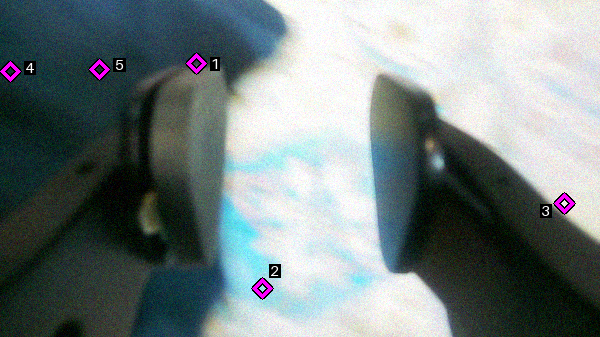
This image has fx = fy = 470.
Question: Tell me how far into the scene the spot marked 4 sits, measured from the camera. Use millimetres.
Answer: 186

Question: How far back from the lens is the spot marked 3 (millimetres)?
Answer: 285

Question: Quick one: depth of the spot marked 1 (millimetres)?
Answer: 209

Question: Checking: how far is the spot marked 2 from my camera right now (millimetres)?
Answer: 231

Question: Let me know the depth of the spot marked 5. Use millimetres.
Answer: 197

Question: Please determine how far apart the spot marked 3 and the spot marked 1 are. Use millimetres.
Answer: 230

